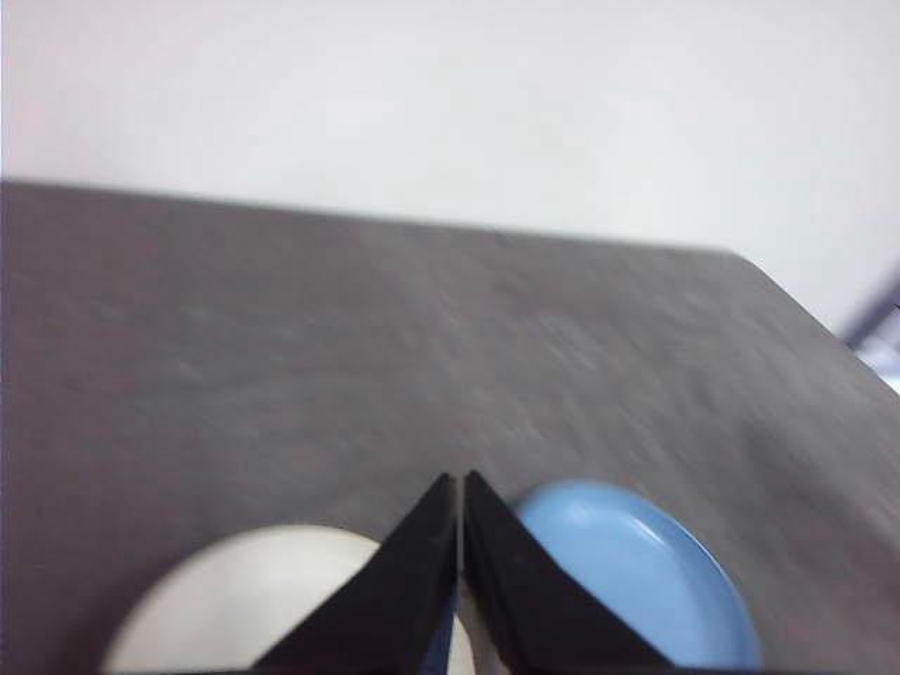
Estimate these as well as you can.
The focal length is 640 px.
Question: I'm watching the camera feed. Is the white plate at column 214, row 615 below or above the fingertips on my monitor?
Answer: below

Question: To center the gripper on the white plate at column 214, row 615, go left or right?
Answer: left

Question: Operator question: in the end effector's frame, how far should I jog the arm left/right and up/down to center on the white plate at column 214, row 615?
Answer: left by 14.6 cm, down by 21.5 cm

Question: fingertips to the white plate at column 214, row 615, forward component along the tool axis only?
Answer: ~19.3 cm

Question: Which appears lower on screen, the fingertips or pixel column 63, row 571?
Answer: pixel column 63, row 571

